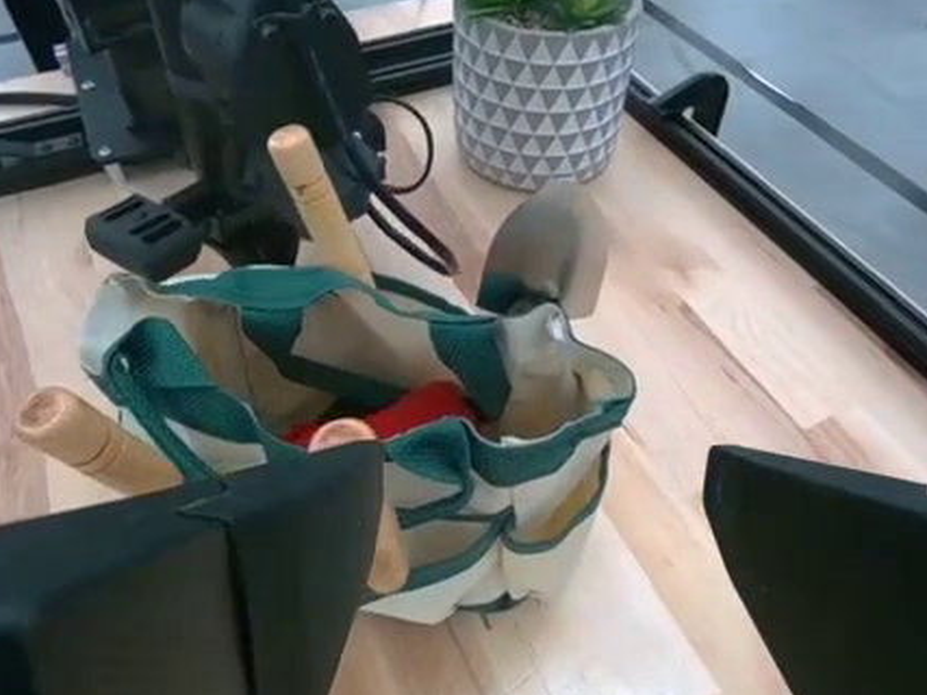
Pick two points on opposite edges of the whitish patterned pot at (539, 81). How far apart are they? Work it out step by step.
Actual size ~ 12.2 cm
Edges: (453, 91), (623, 93)
Size in pixels = sqrt((623 - 453)**2 + (93 - 91)**2) = 170 px
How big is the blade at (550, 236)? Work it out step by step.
Actual size ~ 4.3 cm
Edges: (539, 296), (562, 181)
Size in pixels = sqrt((562 - 539)**2 + (296 - 181)**2) = 117 px
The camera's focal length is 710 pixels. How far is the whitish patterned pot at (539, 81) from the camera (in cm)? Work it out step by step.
Distance from the camera = focal length * actual size / size in pixels = 710 * 12.2 / 170 = 51.0 cm
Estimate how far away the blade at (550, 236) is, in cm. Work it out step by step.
Distance from the camera = focal length * actual size / size in pixels = 710 * 4.3 / 117 = 26.1 cm
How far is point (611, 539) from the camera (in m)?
0.360
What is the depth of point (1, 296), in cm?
46.6
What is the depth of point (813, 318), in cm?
46.1
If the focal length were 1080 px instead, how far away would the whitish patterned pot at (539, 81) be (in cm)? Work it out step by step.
Distance from the camera = focal length * actual size / size in pixels = 1080 * 12.2 / 170 = 77.5 cm
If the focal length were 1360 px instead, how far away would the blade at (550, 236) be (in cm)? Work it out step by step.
Distance from the camera = focal length * actual size / size in pixels = 1360 * 4.3 / 117 = 50.0 cm
